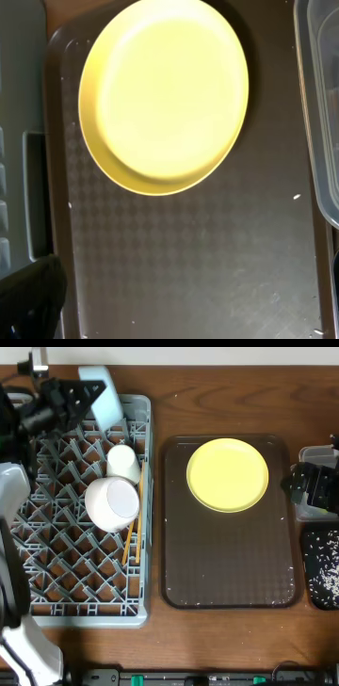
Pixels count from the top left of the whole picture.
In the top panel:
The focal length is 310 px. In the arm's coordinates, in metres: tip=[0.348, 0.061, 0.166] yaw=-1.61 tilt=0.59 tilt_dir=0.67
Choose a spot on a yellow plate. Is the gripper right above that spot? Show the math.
Yellow plate: pixel (163, 94)
Going straight down, the gripper lands at: (294, 212)
Error right in the picture ≈ -0.125 m
Error up in the picture ≈ 0.108 m
Picture right, in the arm's axes = (cos(yaw), sin(yaw)) = (cos(-1.61), sin(-1.61)) = (-0.039, -0.999)
Picture up, in the arm's axes = (-sin(yaw), cos(yaw)) = (0.999, -0.039)
Move = error right × picture right + error up × picture up = -0.125 × (-0.039, -0.999) + 0.108 × (0.999, -0.039) = (0.113, 0.121) m
Target = tip + move = (0.348, 0.061) + (0.113, 0.121) = (0.461, 0.182) m
Length of the move = √(0.113² + 0.121²) = 0.166 m
Lined up (within 0.02 m)? 0.166 ≥ 0.02, so no
